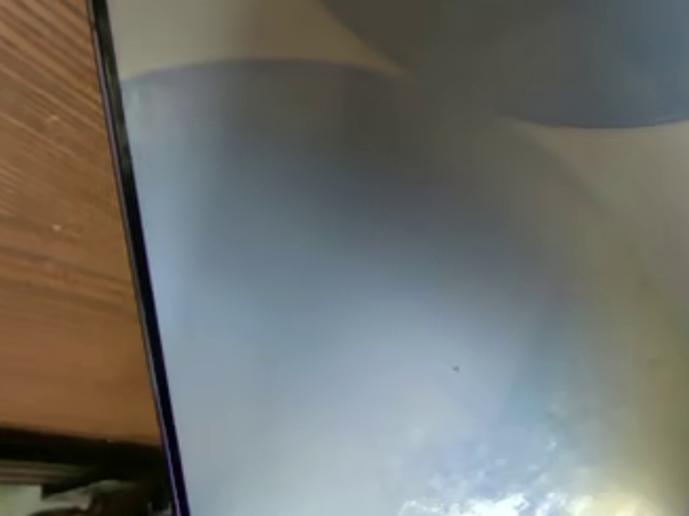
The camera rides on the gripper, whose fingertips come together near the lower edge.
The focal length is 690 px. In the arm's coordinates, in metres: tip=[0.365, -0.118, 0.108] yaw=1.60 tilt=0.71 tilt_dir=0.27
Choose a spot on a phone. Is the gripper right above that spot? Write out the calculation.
Phone: at (470, 95)
Where the gripper would land: (421, 509)
Error right in the picture ≈ 0.011 m
Error up in the picture ≈ 0.047 m
Picture right, in the arm's axes = (cos(yaw), sin(yaw)) = (cos(1.60), sin(1.60)) = (-0.029, 1.000)
Picture up, in the arm's axes = (-sin(yaw), cos(yaw)) = (-1.000, -0.029)
Move = error right × picture right + error up × picture up = 0.011 × (-0.029, 1.000) + 0.047 × (-1.000, -0.029) = (-0.047, 0.010) m
Goal = tip + move = (0.365, -0.118) + (-0.047, 0.010) = (0.318, -0.108) m
Distance to move = √((-0.047)² + 0.010²) = 0.048 m
Lined up (within 0.02 m)? 0.048 ≥ 0.02, so no
